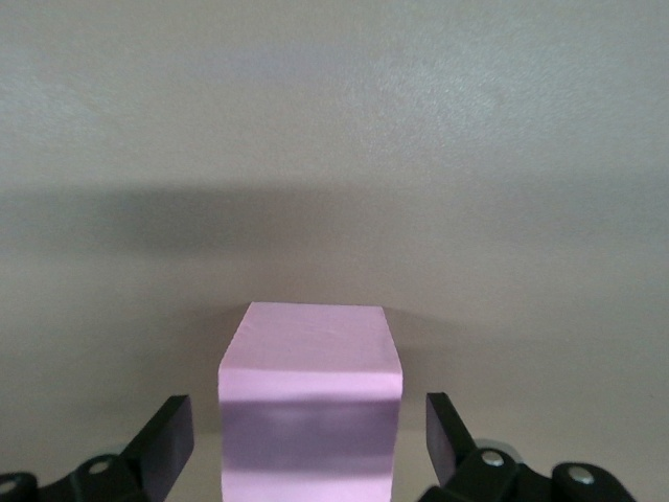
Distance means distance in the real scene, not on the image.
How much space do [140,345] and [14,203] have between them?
84 millimetres

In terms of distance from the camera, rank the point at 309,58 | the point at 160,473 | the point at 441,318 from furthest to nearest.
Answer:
the point at 441,318 > the point at 309,58 > the point at 160,473

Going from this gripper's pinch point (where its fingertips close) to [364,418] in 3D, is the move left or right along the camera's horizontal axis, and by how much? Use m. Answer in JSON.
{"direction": "right", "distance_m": 0.020}

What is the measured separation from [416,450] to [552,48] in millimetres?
196

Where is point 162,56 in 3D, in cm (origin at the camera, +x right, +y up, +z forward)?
(-7.0, 7.9, 16.2)

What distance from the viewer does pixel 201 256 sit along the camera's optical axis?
0.183m

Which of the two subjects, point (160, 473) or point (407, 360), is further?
point (407, 360)

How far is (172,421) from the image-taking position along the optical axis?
13.1cm

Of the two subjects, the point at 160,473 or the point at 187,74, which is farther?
the point at 187,74

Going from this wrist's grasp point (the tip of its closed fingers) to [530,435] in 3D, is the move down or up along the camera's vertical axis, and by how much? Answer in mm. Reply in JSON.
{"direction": "down", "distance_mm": 34}

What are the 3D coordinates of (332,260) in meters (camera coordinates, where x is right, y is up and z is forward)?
(-0.002, -0.004, 0.183)

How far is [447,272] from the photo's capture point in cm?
18.5

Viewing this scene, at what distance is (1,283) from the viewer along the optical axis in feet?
0.609

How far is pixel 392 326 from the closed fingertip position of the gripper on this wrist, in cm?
5.2

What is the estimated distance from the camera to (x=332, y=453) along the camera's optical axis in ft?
0.446

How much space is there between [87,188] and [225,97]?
0.239 feet

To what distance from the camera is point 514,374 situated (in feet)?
0.648

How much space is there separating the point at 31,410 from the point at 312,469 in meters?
0.159

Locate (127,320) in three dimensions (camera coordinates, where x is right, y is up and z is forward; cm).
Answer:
(-10.0, -3.2, 19.0)

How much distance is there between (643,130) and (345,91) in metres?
0.127

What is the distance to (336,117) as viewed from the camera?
168mm

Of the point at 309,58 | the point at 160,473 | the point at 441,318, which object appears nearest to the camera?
the point at 160,473

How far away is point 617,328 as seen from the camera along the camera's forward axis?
191mm

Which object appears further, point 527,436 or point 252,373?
point 527,436

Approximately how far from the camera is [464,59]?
162 mm

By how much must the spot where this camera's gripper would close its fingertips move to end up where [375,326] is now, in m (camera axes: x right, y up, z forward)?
(0.027, 0.029, 0.003)

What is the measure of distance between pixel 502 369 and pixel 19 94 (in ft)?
0.808
